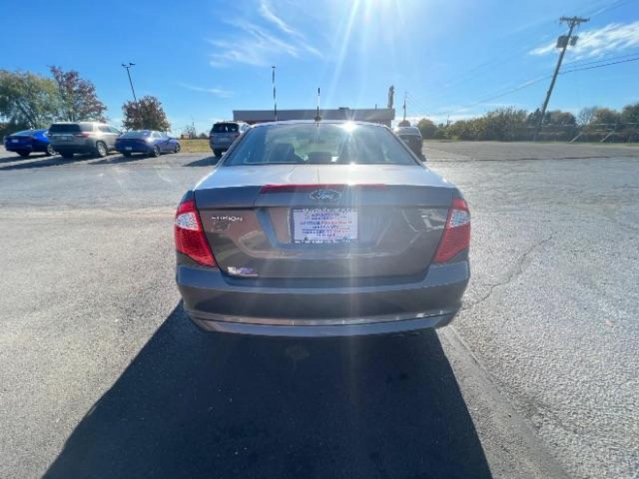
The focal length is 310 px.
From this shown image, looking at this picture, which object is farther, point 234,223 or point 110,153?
point 110,153

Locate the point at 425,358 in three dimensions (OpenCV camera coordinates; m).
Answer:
(0.77, 0.86, 2.26)

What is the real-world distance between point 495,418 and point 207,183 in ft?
7.09

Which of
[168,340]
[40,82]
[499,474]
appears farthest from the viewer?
[40,82]

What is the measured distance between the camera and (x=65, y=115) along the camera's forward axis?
1893 inches

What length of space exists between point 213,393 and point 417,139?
3535 mm

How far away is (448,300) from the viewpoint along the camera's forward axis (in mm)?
1783

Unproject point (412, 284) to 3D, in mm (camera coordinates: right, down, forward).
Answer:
(513, 250, 1709)

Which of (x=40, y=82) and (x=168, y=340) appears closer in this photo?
(x=168, y=340)

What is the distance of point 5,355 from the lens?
2.32 m

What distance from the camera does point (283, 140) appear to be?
288cm

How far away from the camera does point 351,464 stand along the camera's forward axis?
5.08ft

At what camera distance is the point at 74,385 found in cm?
205

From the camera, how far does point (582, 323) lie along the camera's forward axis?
8.60 ft

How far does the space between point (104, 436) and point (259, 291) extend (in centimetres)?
116

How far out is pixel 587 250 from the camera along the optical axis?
13.5 feet

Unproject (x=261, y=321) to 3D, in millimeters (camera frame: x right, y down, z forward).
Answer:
(-318, 449, 1708)

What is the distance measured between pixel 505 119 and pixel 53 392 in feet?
213

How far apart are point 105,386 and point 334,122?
118 inches

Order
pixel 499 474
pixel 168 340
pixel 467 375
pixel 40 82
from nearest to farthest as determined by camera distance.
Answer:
pixel 499 474, pixel 467 375, pixel 168 340, pixel 40 82

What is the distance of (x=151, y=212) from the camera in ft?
20.4

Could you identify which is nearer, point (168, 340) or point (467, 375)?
point (467, 375)

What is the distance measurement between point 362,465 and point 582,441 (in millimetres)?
1182
